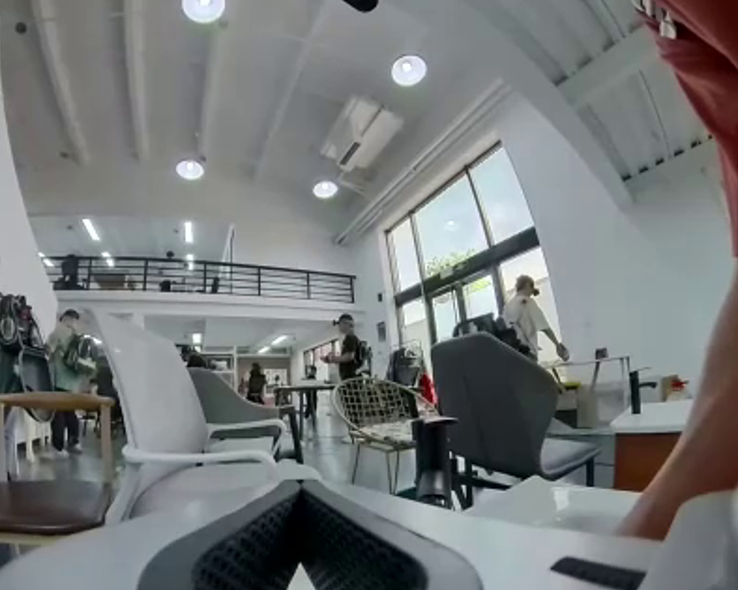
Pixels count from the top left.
Q1. The white chair located at x=139, y=392 is how far from the camera? Reply in plain English.
A1. Estimated at 1.4 ft.

Q2. If I'm looking through this camera, how far away is pixel x=442, y=302? Reply in plain English.
A2. It's roughly 18.2 ft from the lens.

Q3. At what distance from the camera does pixel x=471, y=100 appear? Reply in plain English.
A3. Estimated at 14.1 ft.

